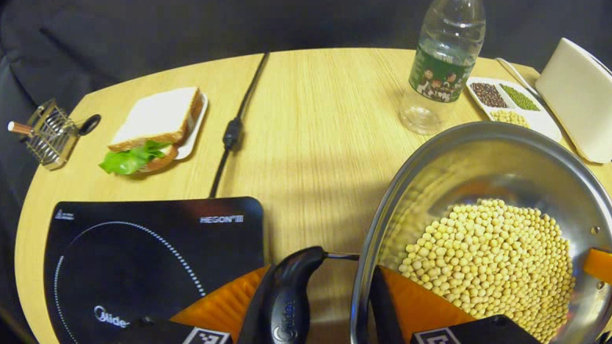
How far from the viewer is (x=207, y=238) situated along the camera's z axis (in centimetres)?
16.2

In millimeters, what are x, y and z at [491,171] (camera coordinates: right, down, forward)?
(161, 0, 175)

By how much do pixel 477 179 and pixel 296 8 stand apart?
0.46m

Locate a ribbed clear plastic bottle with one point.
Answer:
(446,52)

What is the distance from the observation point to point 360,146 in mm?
251

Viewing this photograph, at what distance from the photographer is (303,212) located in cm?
20.9

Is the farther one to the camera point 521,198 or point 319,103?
point 319,103

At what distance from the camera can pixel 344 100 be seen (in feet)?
0.98

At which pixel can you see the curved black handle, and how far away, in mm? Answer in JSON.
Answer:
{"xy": [289, 311], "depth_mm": 98}

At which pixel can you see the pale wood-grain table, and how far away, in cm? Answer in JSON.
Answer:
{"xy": [320, 139], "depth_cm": 26.0}

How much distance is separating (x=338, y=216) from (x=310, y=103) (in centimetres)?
17.0

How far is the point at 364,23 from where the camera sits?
420 millimetres

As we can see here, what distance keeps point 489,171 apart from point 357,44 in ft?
1.36

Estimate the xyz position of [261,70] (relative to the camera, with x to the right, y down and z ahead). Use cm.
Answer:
(-7.3, -18.1, 36.3)

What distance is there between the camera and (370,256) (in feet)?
0.37

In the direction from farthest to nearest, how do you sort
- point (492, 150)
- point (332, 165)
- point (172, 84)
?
point (172, 84), point (332, 165), point (492, 150)

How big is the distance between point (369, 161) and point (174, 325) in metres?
0.22

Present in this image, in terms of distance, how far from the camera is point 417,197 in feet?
0.53

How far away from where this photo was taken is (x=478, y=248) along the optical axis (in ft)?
0.54

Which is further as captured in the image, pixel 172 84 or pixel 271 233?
pixel 172 84
